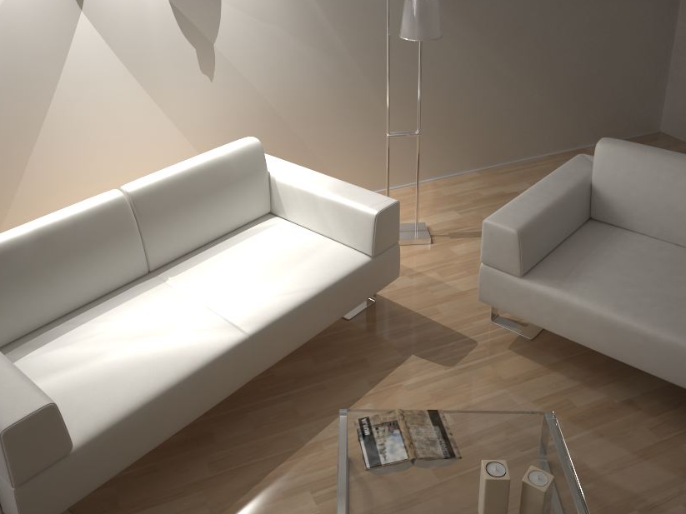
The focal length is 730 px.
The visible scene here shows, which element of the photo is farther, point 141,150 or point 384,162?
point 384,162

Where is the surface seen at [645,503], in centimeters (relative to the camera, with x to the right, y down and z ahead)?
(96, 77, 252)

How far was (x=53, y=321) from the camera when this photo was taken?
8.89 feet

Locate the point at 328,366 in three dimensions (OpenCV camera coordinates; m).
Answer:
(-0.06, 0.44, 3.10)

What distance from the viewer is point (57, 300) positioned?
8.82ft

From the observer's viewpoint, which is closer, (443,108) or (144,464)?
(144,464)

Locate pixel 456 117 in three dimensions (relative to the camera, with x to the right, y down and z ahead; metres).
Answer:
(0.70, -0.85, 4.46)

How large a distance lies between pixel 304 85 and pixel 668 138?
9.00ft

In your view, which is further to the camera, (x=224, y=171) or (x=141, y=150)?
(x=141, y=150)

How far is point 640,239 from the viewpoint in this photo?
315 centimetres

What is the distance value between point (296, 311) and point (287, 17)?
1714 millimetres

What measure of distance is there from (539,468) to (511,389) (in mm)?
678

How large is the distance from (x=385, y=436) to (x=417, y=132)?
1796 millimetres

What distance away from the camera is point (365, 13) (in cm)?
387

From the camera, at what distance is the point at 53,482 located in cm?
218

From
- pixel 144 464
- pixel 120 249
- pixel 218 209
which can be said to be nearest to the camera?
pixel 144 464

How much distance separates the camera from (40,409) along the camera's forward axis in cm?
206

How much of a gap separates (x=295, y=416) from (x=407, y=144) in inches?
81.9

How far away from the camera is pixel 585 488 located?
257 cm

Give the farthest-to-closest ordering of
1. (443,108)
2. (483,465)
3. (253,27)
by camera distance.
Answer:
(443,108), (253,27), (483,465)

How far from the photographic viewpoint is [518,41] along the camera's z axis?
4.38 meters

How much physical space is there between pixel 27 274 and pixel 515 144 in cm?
322

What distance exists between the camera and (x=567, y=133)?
4.89 meters
